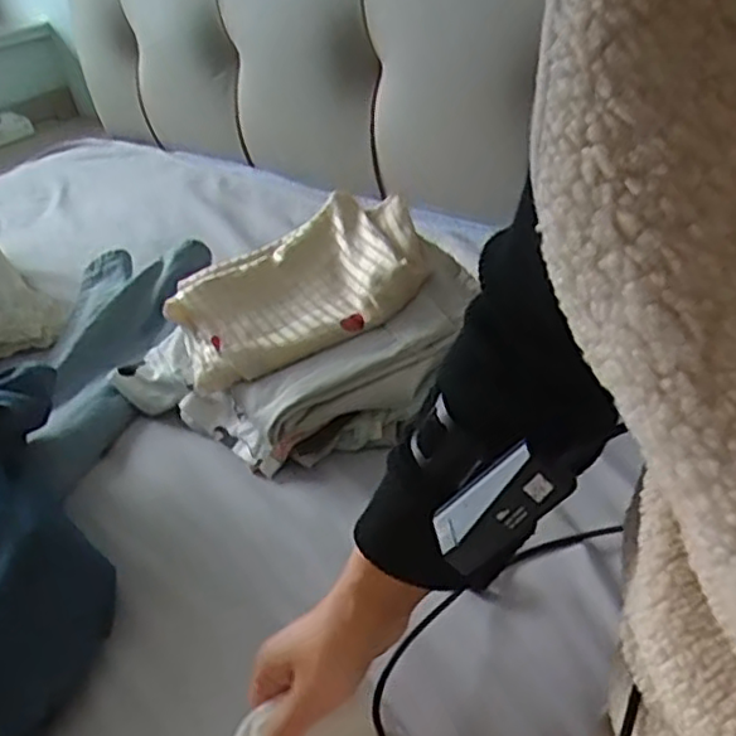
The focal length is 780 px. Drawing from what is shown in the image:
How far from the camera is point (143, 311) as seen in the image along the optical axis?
0.993 m

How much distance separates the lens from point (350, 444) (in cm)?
73.8

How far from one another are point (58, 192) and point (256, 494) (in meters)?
1.052

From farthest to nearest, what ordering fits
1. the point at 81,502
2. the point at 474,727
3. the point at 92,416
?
the point at 92,416, the point at 81,502, the point at 474,727

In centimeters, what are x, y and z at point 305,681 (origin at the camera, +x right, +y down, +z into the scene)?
(-3.6, 18.0, 44.7)

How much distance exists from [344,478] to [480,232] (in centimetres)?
44.1

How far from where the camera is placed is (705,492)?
17.0cm

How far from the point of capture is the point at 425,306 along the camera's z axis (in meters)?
0.771

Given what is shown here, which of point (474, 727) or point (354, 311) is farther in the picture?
point (354, 311)

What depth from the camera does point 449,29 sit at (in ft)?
3.197

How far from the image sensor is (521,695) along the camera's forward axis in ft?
1.728

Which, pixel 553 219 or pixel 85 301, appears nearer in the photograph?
pixel 553 219

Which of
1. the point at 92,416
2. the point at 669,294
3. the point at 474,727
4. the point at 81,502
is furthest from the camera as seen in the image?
the point at 92,416

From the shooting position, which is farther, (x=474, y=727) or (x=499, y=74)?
(x=499, y=74)

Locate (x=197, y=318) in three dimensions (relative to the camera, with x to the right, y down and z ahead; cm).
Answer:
(-17.2, -5.0, 78.2)

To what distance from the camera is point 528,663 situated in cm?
53.8

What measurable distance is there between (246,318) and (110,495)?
0.217 meters

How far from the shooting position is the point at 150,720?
56.2 cm

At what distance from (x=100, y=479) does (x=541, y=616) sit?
45.5 cm

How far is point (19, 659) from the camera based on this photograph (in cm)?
56.0

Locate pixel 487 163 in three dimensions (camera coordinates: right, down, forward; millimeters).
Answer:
(160, -276, 1049)

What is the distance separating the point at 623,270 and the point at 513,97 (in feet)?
3.077

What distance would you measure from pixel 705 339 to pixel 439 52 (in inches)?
35.83
